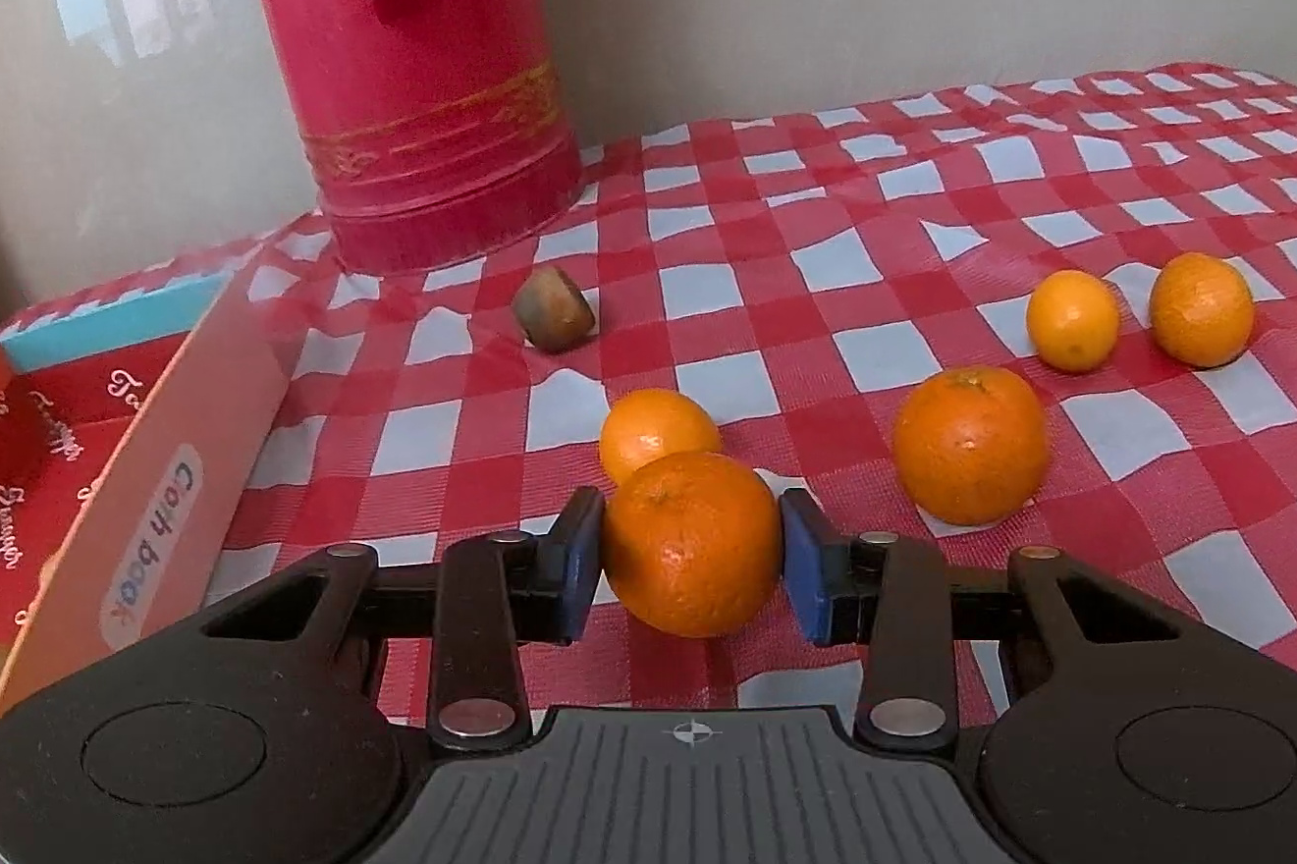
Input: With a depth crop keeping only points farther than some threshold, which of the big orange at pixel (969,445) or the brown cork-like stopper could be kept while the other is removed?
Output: The brown cork-like stopper
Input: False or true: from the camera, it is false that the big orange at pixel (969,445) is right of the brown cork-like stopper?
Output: False
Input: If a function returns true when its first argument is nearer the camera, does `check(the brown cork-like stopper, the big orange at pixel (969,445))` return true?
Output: No
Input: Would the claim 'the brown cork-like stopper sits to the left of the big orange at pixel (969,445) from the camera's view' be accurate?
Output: Yes
